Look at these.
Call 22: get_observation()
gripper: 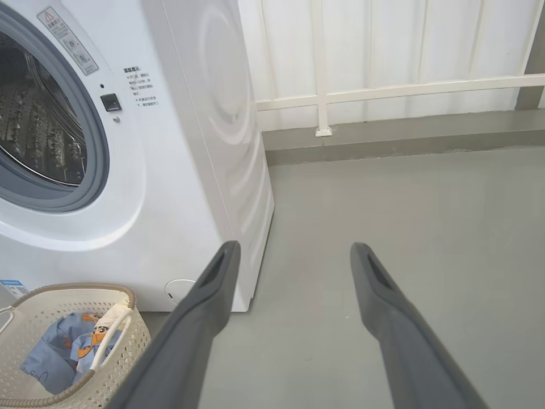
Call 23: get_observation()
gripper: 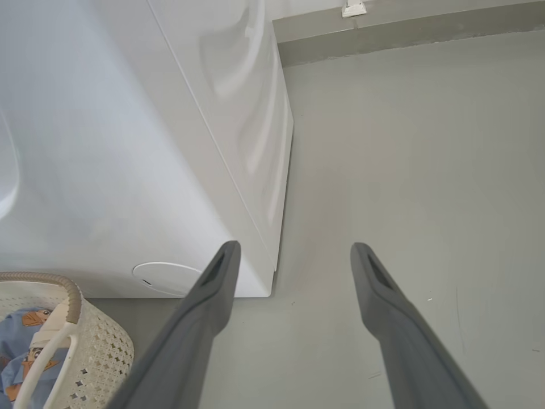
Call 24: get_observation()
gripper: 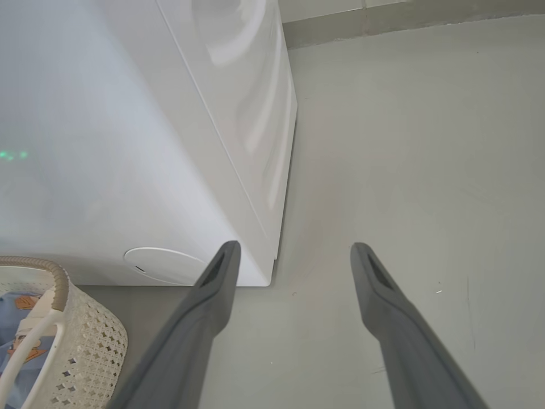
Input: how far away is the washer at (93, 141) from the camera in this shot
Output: ~179 millimetres
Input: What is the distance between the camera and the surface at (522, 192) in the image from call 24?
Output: ~355 millimetres
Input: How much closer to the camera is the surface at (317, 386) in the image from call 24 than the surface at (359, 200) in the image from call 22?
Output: 579 millimetres
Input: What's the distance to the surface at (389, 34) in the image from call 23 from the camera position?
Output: ~723 millimetres
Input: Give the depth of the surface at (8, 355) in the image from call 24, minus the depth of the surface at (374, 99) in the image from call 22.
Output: -806 millimetres
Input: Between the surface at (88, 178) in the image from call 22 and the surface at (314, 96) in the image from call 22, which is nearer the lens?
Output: The surface at (88, 178) in the image from call 22
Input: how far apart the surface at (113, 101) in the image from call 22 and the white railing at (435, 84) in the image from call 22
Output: ~1076 millimetres
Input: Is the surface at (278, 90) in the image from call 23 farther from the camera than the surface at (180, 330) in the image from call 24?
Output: Yes
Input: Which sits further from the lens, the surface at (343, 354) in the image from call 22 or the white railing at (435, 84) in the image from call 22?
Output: The white railing at (435, 84) in the image from call 22
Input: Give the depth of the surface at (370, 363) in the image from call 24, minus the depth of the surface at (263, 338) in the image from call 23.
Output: -69 millimetres
